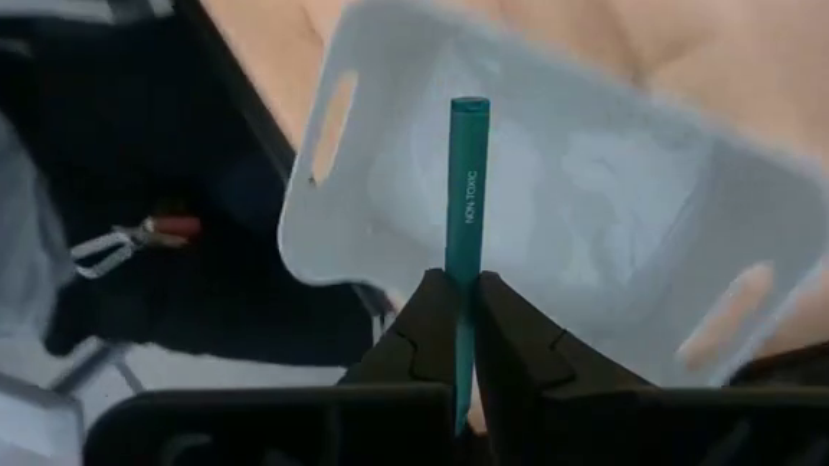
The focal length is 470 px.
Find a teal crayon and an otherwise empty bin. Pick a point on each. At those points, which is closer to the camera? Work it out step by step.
Teal crayon: pixel (469, 193), depth ≈ 9.3 cm
Otherwise empty bin: pixel (574, 180), depth ≈ 24.8 cm
Comparison: 9.3 < 24.8
Answer: teal crayon
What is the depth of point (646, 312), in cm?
25.7
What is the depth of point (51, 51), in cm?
33.4
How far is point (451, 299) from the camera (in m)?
0.089
